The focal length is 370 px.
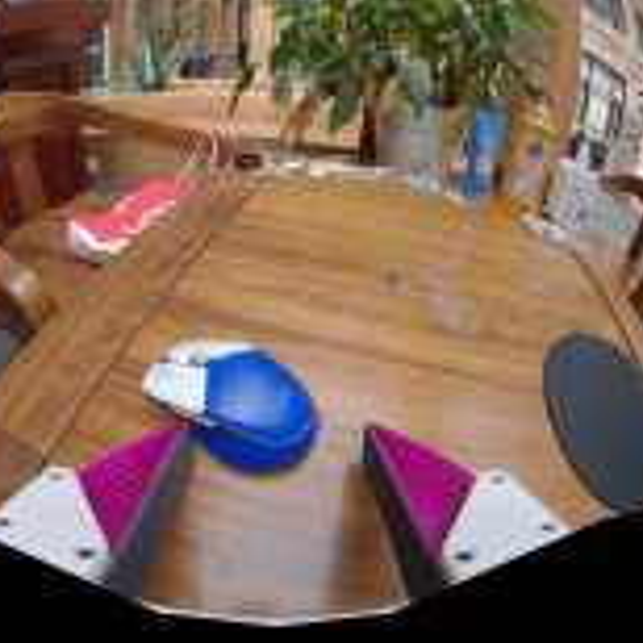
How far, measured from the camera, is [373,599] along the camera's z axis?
14.0 cm

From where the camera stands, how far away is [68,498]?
0.077m

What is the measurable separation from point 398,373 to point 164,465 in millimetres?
181

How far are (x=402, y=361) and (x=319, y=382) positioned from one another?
0.223ft

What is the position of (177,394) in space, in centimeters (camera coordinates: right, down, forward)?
(-7.7, 4.1, 18.6)

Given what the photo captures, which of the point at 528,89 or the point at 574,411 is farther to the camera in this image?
the point at 528,89

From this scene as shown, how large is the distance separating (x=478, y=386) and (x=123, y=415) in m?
0.250

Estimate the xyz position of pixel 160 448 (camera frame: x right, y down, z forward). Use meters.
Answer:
(-0.062, 0.052, 0.130)

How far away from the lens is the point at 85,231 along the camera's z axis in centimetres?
53.2

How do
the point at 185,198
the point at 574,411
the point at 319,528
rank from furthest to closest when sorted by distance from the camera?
the point at 185,198
the point at 574,411
the point at 319,528

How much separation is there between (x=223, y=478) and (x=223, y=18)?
8038 millimetres

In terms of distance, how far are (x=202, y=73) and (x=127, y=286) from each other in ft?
22.753

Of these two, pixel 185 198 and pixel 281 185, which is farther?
pixel 281 185

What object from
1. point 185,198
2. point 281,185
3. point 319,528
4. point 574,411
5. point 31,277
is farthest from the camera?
point 281,185

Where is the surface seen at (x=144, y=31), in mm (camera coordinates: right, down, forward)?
(-2594, -4473, 3758)

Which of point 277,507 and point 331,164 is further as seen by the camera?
point 331,164

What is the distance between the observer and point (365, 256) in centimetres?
37.7

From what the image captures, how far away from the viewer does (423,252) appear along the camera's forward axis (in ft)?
1.320

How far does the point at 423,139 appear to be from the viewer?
2.899ft

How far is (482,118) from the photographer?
0.486m

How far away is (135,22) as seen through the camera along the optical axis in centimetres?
350.4

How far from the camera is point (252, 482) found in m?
0.184

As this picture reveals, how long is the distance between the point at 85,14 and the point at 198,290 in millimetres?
1512
